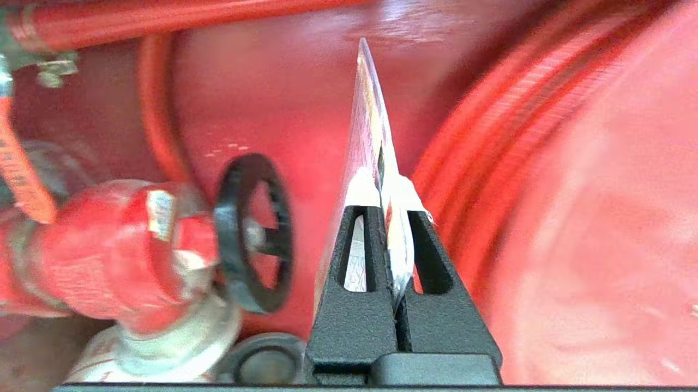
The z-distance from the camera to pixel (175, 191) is 25.9 cm.
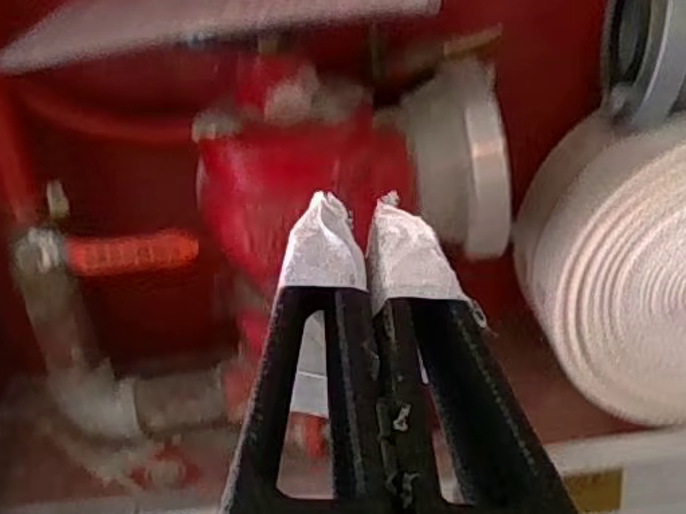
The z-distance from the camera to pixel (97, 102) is 52.6 cm.
